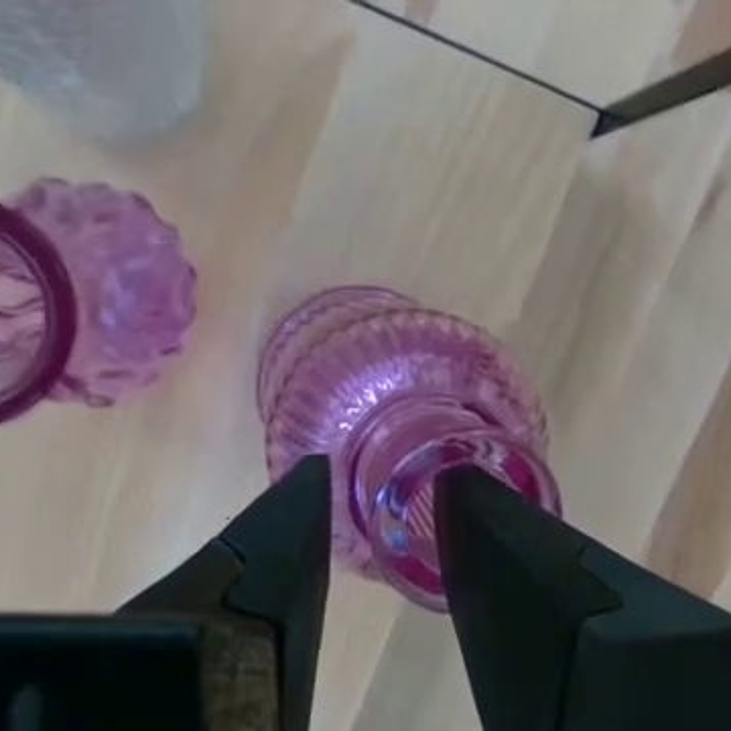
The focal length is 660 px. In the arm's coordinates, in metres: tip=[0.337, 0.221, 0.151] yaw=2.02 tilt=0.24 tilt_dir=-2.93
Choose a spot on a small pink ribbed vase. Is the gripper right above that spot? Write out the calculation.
Small pink ribbed vase: at (392, 392)
Spot straight below the gripper: (391, 486)
Offset right in the image ≈ 0.001 m
Offset up in the image ≈ 0.014 m
Image right, in the arm's axes = (cos(yaw), sin(yaw)) = (cos(2.02), sin(2.02)) = (-0.434, 0.901)
Image up, in the arm's axes = (-sin(yaw), cos(yaw)) = (-0.901, -0.434)
Move = offset right * image right + offset up * image up = 0.001 * (-0.434, 0.901) + 0.014 * (-0.901, -0.434) = (-0.013, -0.005) m
Goal = tip + move = (0.337, 0.221) + (-0.013, -0.005) = (0.324, 0.216) m
Distance to move = sqrt((-0.013)^2 + (-0.005)^2) = 0.014 m
Lined up (within 0.02 m)? 0.014 < 0.02, so yes
